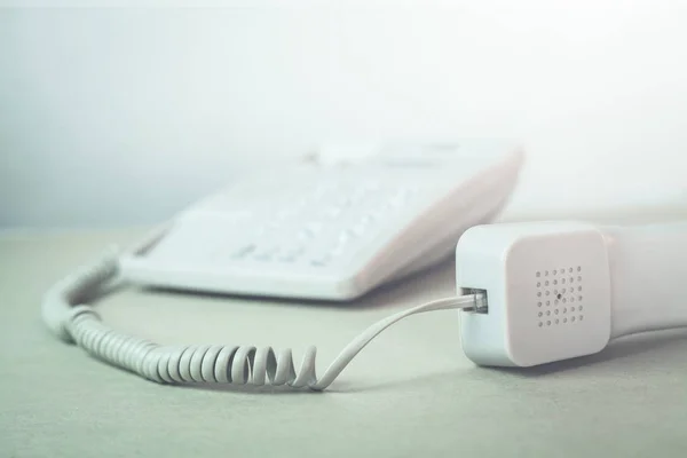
Is the curly cord nearer than 30 centimeters to the camera or not? True or false? Answer: false
How far does the camera sit from point (579,173)? Use a full sentence. Answer: Seen from the camera, point (579,173) lies at a depth of 90.0 centimeters.
The white telephone: less than 100 centimeters from camera? True or false? Answer: true
Is point (345,228) or point (499,307) the nearer one? Use a full sentence. Answer: In the depth comparison of point (345,228) and point (499,307), the closer one is point (499,307).
How far apart are the curly cord @ (197,357) and the white telephone @ (330,223) in real space, point to point? Use a full sentence. Answer: In the real scene, the curly cord @ (197,357) and the white telephone @ (330,223) are separated by 17.7 centimeters, point to point.
How far is point (497,85) from where the picture was taken? Tell me briefly. Answer: The distance between the lens and point (497,85) is 91.6 centimeters.
Between point (499,307) and point (579,173), what's the distance? Tell me briefly. Answer: Between point (499,307) and point (579,173), the distance is 40.1 centimeters.
